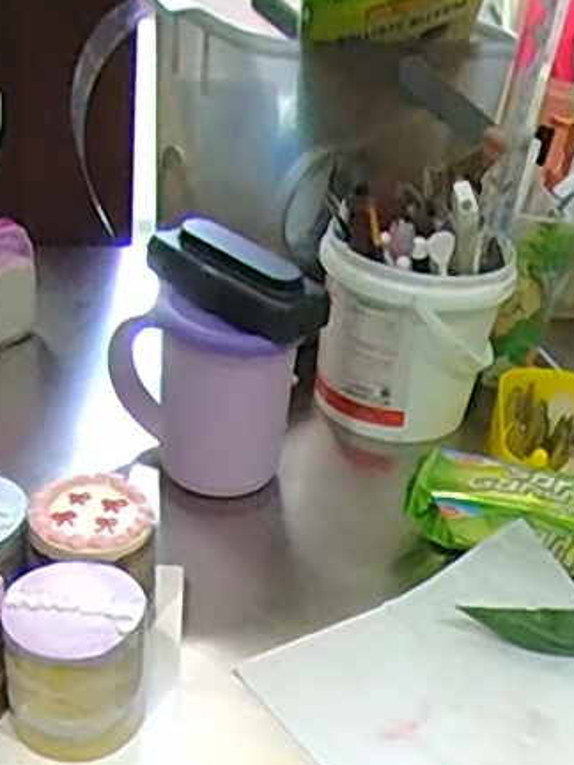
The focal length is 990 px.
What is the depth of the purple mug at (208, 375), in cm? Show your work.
Opposite edges: (250, 240), (170, 479)
Actual size ~ 14.9 cm
Size in pixels = sqrt((250 - 170)**2 + (479 - 240)**2) = 252 px
Depth = focal length * actual size / size in pixels = 990 * 14.9 / 252 = 58.5 cm
